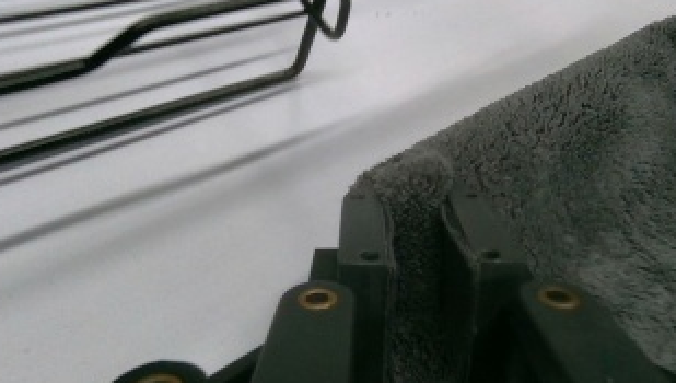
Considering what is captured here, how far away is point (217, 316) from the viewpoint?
0.134 m

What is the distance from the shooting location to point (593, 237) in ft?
0.480

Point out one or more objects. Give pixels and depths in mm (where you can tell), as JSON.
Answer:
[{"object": "wire basket", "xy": [117, 33]}, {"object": "towel", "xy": [574, 187], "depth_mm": 135}]

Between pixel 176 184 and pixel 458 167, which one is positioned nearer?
pixel 458 167

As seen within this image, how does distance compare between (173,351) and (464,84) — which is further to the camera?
(464,84)

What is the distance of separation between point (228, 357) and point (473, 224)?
3.15 inches

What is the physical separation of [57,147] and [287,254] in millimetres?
77

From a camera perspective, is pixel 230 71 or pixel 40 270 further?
pixel 230 71

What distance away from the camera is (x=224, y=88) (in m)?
0.174

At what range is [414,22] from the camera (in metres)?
0.224

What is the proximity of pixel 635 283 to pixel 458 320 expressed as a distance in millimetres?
99

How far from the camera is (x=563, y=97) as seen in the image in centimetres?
12.0

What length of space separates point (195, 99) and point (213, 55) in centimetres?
2.4

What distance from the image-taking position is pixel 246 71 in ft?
0.598

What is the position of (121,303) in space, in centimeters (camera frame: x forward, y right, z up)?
(13.0, -5.8, -3.0)

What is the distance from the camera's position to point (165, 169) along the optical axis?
0.153m

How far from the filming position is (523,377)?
0.227 feet

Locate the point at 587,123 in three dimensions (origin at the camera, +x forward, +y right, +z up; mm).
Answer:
(128, 69, 19)
